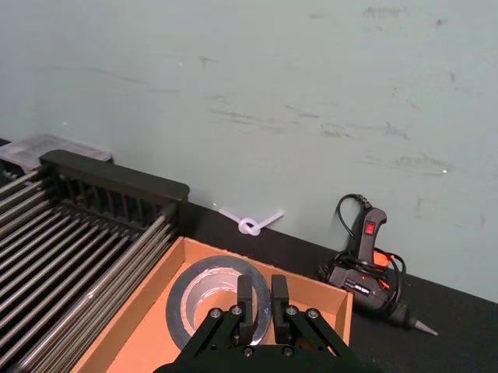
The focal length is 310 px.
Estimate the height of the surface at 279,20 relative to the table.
Relative to the table, the height of the surface at 279,20 is 0.268 meters.
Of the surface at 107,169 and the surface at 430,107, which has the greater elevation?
The one that's higher is the surface at 430,107.
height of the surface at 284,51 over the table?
Relative to the table, the height of the surface at 284,51 is 0.240 meters.
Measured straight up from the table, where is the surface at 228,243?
Measured up from the table, the surface at 228,243 is at 0.000 meters.
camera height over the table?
The lens's height over the table is 0.298 meters.
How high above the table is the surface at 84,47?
Measured up from the table, the surface at 84,47 is at 0.209 meters.
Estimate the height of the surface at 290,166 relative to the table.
Relative to the table, the height of the surface at 290,166 is 0.111 meters.
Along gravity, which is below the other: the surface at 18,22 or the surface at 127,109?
The one that's lower is the surface at 127,109.
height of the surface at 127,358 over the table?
Relative to the table, the height of the surface at 127,358 is 0.000 meters.
